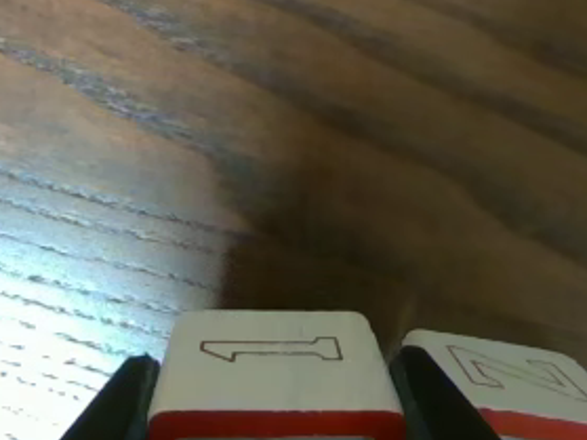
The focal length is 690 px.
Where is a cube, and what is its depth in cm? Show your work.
Pixel: (278, 434)
Endpoints: (150, 425), (402, 425)
Apparent size = 402 - 150 = 252 px
True size ≈ 2.9 cm
Depth = focal length · true size / apparent size = 690 · 2.9 / 252 = 7.9 cm
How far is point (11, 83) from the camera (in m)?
0.117
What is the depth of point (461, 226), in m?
0.119
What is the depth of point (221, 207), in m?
0.119
